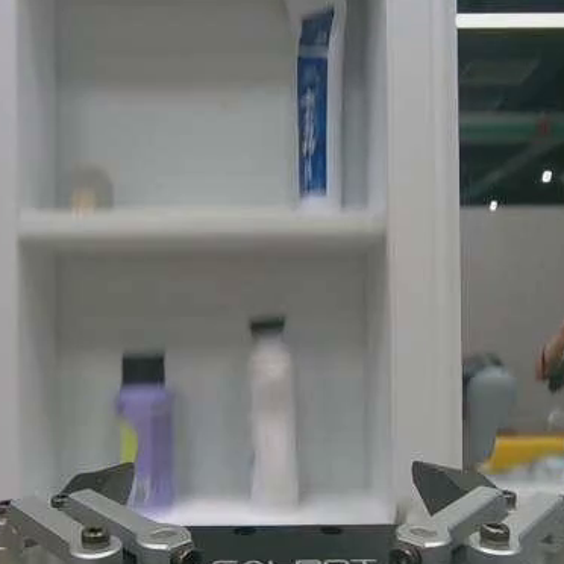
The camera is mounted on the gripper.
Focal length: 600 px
how big is the white bottle at <273, 413> lengthwise
Answer: Probably 5.7 inches.
How wide is the white bottle at <273, 413>, for grasping purposes?
Answer: Looks like 1.3 inches.
How far away from the viewer does the purple bottle at <144, 428> sit?
Answer: Around 17.9 inches.
Give the depth of the white bottle at <273, 413> relative to the camera.
Answer: About 18.1 inches.
